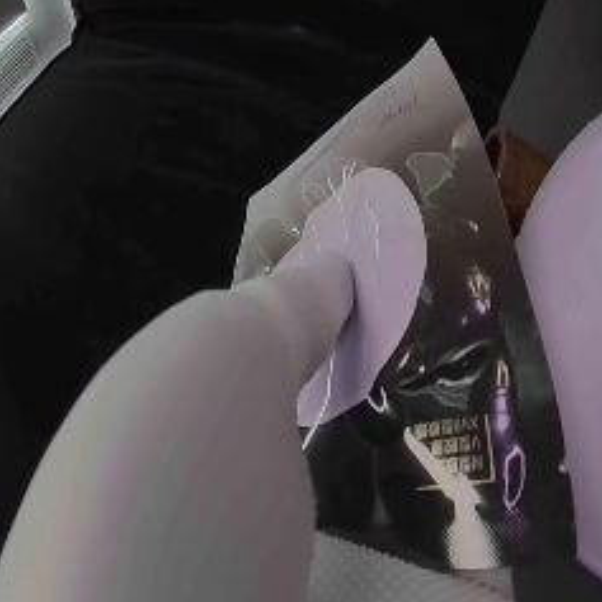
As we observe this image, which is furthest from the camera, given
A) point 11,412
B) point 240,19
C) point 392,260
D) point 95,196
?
point 240,19

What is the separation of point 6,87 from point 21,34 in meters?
0.19

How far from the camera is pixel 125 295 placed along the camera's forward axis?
70.6cm

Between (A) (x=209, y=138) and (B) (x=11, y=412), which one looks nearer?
(B) (x=11, y=412)

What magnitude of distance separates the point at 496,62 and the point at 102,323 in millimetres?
1226

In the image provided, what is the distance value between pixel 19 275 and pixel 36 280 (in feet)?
0.24

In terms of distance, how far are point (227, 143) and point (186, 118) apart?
17.2 cm

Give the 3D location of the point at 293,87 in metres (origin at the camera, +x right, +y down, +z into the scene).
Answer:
(-0.010, -0.539, 1.027)

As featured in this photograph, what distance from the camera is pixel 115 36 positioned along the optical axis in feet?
3.86

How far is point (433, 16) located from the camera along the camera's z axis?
0.91 meters

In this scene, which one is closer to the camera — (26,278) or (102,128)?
(26,278)

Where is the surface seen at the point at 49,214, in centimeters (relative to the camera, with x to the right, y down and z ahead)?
(-69.9, -22.2, 80.0)

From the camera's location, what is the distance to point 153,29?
1.16 metres

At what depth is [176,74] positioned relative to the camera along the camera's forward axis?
1.06 metres

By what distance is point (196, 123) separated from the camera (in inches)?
37.36

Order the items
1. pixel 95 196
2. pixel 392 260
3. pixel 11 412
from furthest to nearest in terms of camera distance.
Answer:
pixel 95 196, pixel 11 412, pixel 392 260

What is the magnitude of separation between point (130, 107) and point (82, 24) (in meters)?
0.71

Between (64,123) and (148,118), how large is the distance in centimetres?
34.3

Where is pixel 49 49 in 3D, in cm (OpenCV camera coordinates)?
(-104.4, -94.3, 112.4)

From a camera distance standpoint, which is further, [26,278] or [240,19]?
[240,19]

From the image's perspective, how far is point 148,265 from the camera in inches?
29.17

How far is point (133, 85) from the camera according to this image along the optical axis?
1.04 m

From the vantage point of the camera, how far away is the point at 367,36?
1024mm
